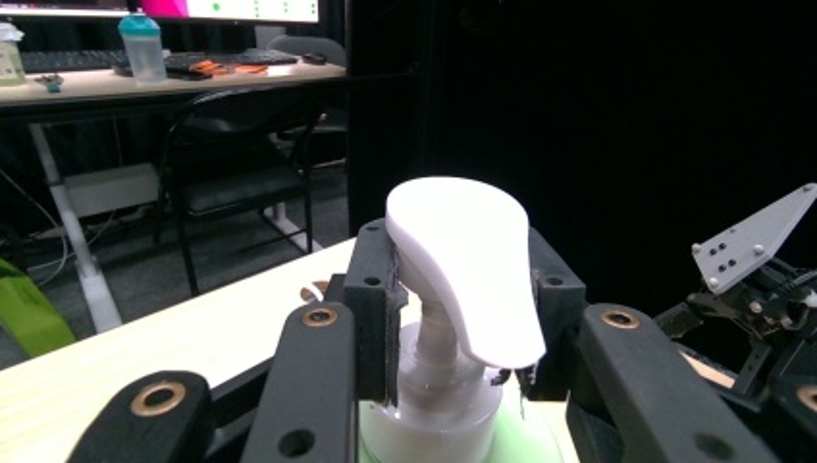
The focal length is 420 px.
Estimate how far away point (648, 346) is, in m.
0.07
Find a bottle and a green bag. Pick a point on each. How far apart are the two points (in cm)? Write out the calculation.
Bottle: at (139, 31), depth ~ 101.1 cm
Green bag: at (31, 323), depth ~ 109.0 cm
Offset across the image ~ 80.0 cm
Depth offset = 109.0 - 101.1 = 7.9 cm
Total distance = sqrt(offset across the image**2 + depth offset**2) = sqrt(80.0**2 + 7.9**2) = 80.4 cm
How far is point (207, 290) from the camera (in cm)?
147.8
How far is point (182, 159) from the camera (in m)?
1.26
